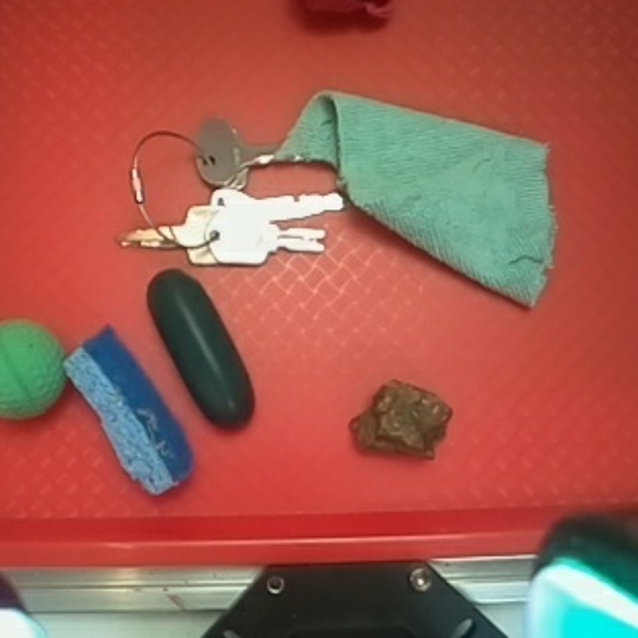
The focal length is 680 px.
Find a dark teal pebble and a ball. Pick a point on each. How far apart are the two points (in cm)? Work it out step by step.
Dark teal pebble: pixel (200, 347), depth: about 27.1 cm
Ball: pixel (15, 369), depth: about 25.1 cm
Difference in the image plane: about 6.8 cm
Depth difference = 27.1 - 25.1 = 2.0 cm
Distance = sqrt(difference in the image plane^2 + depth difference^2) = sqrt(6.8^2 + 2.0^2) = 7.1 cm
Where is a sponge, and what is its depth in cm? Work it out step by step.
Position in the image: (131, 410)
Edges: (85, 344), (177, 486)
Span in pixels = sqrt((177 - 85)^2 + (486 - 344)^2) = 169 px
Physical span: about 6.6 cm
Depth = focal length * physical span / span in pixels = 680 * 6.6 / 169 = 26.6 cm
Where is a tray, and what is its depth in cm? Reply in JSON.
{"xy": [590, 123], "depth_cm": 30.5}
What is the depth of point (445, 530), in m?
0.277
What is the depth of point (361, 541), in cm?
27.4
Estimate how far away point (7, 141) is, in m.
0.298
